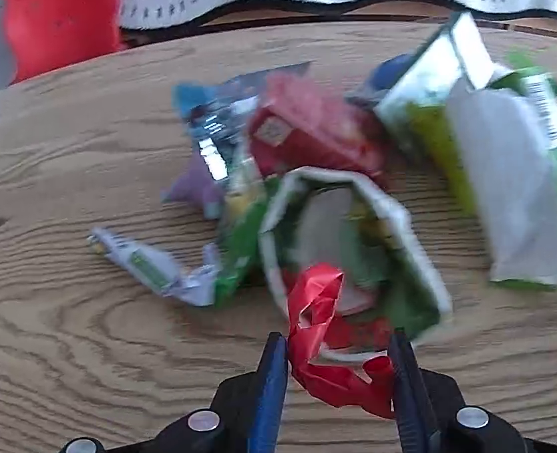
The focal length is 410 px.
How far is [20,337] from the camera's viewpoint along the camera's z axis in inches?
8.18

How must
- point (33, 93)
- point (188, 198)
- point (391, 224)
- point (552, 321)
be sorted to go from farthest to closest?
1. point (33, 93)
2. point (188, 198)
3. point (552, 321)
4. point (391, 224)

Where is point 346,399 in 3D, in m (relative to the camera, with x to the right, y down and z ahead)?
(0.020, 0.052, 0.115)

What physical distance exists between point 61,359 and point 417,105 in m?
0.25

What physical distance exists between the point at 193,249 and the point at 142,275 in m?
0.04

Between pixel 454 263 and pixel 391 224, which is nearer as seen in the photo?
pixel 391 224

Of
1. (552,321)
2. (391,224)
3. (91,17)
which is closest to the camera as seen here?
(391,224)

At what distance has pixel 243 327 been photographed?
0.20 m

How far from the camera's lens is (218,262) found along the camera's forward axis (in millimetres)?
189

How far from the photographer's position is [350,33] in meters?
0.42

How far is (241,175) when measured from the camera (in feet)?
0.65

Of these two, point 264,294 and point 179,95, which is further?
point 264,294

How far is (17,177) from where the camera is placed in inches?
12.33

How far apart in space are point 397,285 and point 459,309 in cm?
4.4

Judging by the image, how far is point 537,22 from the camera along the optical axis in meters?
0.85

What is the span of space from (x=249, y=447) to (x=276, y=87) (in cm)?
19.4

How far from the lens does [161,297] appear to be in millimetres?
218

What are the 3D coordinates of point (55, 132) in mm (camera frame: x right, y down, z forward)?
(-220, -91, 352)

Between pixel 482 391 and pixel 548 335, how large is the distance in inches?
2.02

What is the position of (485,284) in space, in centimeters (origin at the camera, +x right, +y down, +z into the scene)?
(11.1, 3.1, 20.0)

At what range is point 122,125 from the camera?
0.34m

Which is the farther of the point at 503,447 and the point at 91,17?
the point at 91,17

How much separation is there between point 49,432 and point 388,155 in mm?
260
